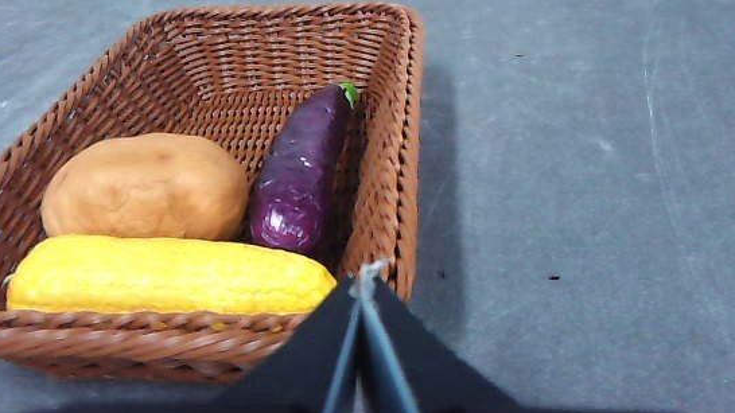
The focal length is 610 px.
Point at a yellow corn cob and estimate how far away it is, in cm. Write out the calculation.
Pixel: (170, 275)
Edges: (12, 273), (331, 276)
Span in pixels = sqrt((331 - 12)^2 + (276 - 273)^2) = 319 px
True span: about 12.2 cm
Depth = focal length * true span / span in pixels = 610 * 12.2 / 319 = 23.3 cm
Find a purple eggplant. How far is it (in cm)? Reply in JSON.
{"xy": [300, 172], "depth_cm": 27.4}
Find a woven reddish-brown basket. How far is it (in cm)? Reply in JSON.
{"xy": [195, 53], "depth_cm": 41.9}
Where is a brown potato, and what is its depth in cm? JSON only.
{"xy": [144, 186], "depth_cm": 25.2}
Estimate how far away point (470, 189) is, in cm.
34.2
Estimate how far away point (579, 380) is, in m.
0.241
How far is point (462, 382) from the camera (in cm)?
8.5
